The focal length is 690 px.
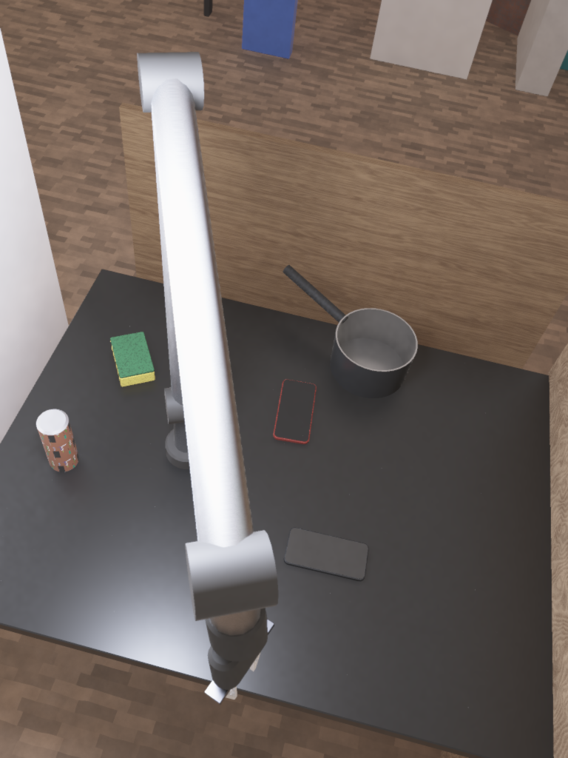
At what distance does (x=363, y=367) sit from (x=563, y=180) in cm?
225.1

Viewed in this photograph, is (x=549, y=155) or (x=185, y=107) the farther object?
(x=549, y=155)

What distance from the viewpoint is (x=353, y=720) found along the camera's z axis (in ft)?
3.46

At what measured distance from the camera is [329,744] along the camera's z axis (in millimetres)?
1624

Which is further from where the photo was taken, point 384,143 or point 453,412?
point 384,143

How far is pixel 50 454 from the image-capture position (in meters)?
1.21

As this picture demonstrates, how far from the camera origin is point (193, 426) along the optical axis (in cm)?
61.0

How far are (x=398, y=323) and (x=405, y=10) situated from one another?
257.9 cm

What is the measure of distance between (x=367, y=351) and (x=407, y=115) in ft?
7.24

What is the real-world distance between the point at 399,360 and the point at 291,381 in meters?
0.25

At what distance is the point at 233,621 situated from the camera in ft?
1.94

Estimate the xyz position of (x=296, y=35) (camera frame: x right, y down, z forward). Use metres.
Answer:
(0.069, -1.842, 3.678)

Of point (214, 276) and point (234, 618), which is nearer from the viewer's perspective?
point (234, 618)

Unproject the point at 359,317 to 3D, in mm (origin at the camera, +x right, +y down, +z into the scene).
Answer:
(161, -131, 1468)

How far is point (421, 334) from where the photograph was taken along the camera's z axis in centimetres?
180.6

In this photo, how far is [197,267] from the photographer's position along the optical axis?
66.6 cm

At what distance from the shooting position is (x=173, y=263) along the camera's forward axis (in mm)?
676
